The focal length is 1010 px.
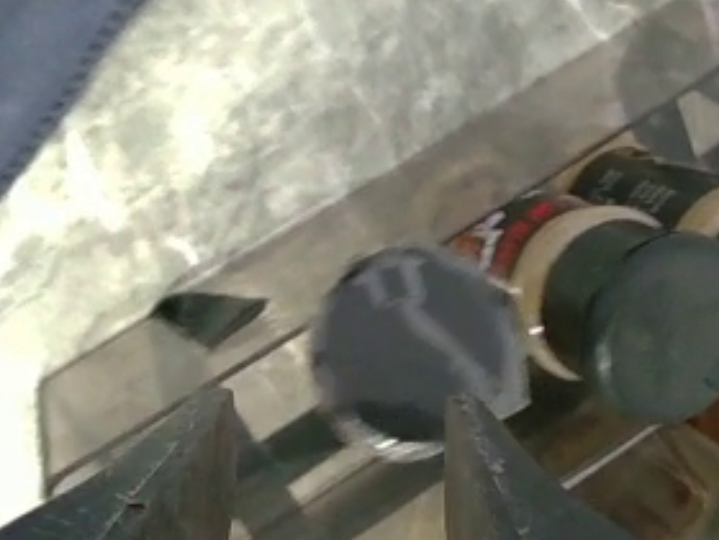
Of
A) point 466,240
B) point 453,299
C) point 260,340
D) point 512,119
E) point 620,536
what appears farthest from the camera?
point 512,119

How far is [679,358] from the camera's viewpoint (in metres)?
0.20

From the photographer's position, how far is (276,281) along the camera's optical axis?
256 mm

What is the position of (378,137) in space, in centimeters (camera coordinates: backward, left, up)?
(-28.4, -0.5, 3.7)

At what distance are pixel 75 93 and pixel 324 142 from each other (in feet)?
0.23

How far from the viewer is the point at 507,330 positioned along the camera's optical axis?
0.18 meters

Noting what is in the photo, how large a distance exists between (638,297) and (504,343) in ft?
0.10

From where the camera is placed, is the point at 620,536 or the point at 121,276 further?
the point at 121,276

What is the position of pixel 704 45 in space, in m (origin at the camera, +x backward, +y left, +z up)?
(-0.260, -0.089, 0.058)

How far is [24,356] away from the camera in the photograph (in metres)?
0.27

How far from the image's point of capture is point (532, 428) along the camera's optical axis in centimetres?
26.4

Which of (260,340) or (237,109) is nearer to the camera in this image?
(260,340)

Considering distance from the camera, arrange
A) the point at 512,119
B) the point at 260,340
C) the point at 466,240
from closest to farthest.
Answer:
the point at 260,340 → the point at 466,240 → the point at 512,119

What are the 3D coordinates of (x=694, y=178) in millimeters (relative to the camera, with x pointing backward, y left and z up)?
(-253, -84, 23)

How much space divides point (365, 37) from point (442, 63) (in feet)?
0.08

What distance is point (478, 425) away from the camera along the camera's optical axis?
0.13 m

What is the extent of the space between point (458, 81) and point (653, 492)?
5.28 inches

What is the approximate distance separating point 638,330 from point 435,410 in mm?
48

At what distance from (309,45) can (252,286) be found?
67 millimetres

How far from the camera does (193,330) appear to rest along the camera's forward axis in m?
0.25

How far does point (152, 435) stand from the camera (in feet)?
0.41

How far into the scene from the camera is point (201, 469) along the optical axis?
0.412 ft

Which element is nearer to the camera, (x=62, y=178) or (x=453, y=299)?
(x=453, y=299)
